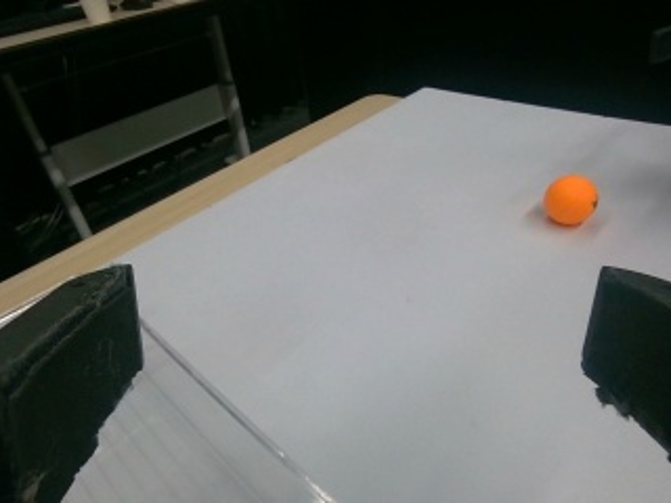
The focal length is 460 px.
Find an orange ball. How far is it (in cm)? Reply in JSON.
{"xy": [571, 193], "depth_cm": 36.2}
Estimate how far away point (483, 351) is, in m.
0.293
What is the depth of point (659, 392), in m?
0.070
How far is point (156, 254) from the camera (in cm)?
42.4
